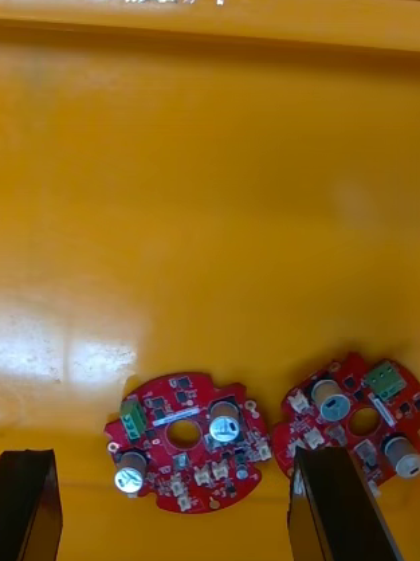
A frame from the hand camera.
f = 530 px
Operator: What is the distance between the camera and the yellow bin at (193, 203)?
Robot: 25.5 centimeters
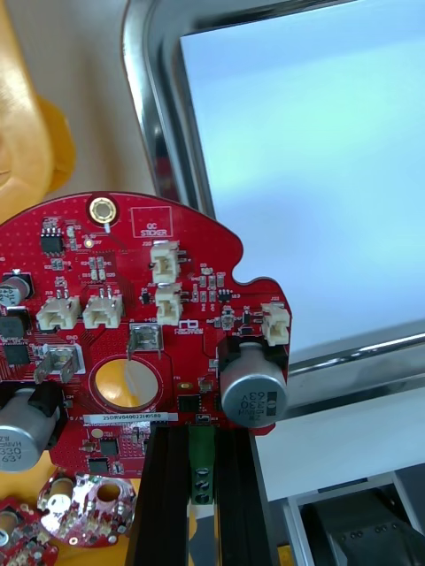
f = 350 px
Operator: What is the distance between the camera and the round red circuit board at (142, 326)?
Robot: 9.6 centimeters
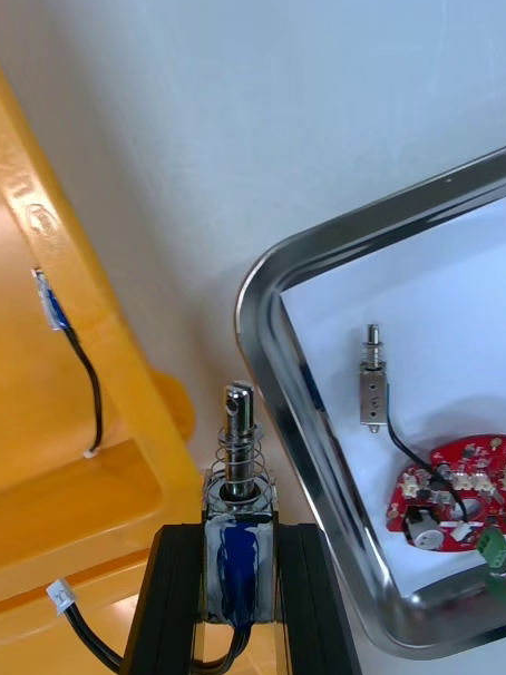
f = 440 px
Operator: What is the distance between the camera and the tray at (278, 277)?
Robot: 19.1 centimeters
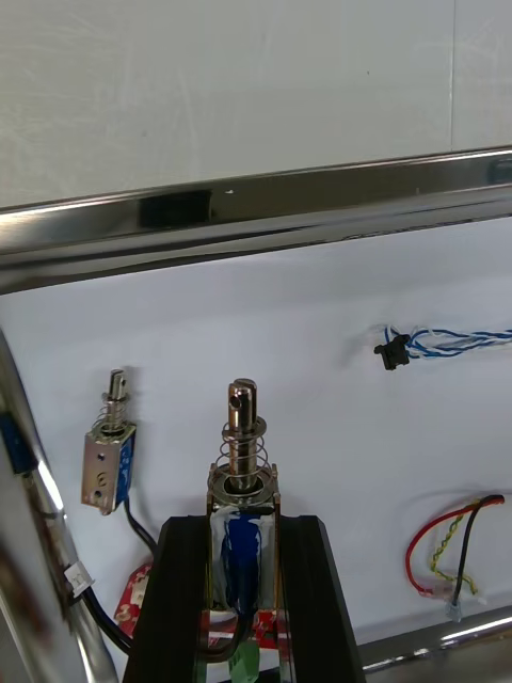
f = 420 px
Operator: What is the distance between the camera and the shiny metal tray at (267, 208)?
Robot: 11.9 centimeters
